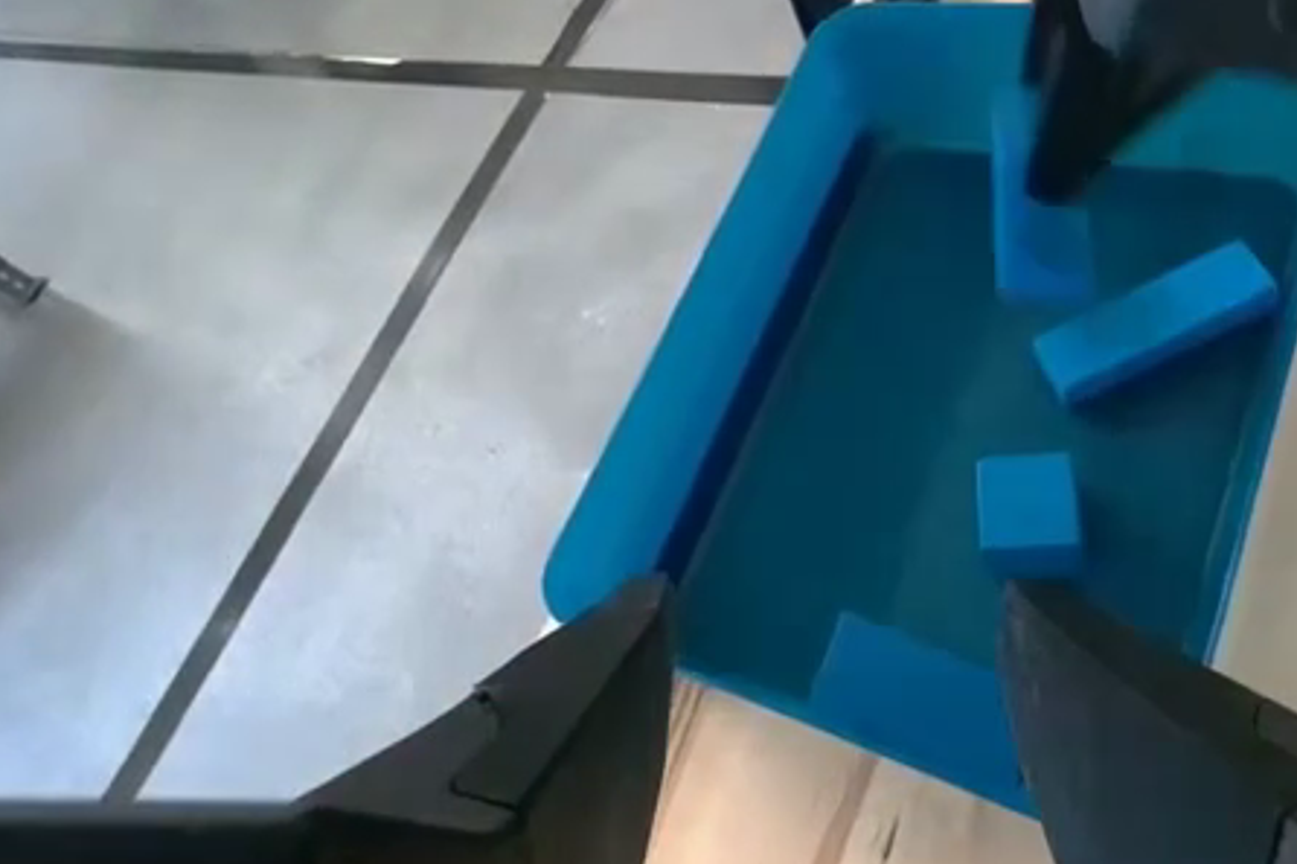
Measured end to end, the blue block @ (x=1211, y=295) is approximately 0.075m.
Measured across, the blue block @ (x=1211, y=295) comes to 0.026m.
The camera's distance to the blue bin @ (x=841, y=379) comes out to 0.360m.
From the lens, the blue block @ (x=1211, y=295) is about 0.304m away.
